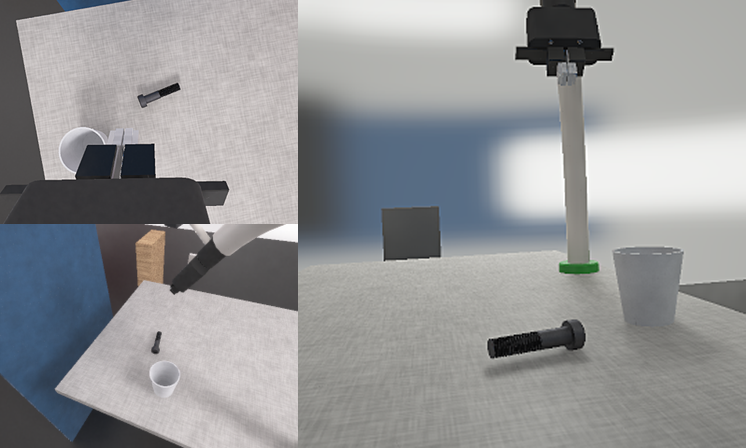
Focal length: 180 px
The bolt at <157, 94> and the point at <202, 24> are 8.3 in apart.
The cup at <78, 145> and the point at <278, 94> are 19.4 in apart.
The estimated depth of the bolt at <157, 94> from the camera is 16.1 in.
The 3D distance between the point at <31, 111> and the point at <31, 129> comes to 5.1 in.
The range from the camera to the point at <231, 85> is 17.3 in.
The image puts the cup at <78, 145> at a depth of 15.8 in.
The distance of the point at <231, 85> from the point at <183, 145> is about 7.4 in.
